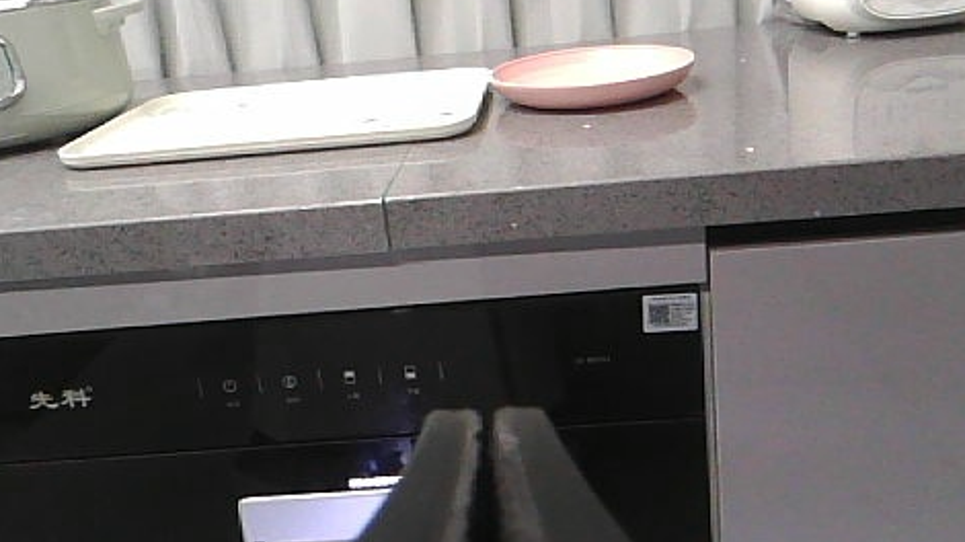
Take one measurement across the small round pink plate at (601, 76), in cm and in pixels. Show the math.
Physical size ≈ 20.0 cm
Opposite edges: (491, 76), (686, 76)
Apparent size = 686 − 491 = 195 px
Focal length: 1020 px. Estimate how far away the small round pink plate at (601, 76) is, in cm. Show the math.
Depth = focal length × physical size ÷ apparent size = 1020 × 20.0 ÷ 195 = 104.6 cm
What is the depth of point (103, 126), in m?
1.05
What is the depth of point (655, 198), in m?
0.72
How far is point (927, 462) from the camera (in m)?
0.78
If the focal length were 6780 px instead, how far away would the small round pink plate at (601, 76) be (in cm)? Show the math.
Depth = focal length × physical size ÷ apparent size = 6780 × 20.0 ÷ 195 = 695.4 cm
